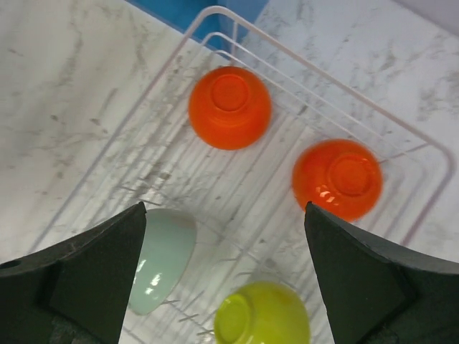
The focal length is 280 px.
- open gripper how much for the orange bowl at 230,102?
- About 103mm across.
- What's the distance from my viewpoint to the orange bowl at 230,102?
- It's 326mm away.
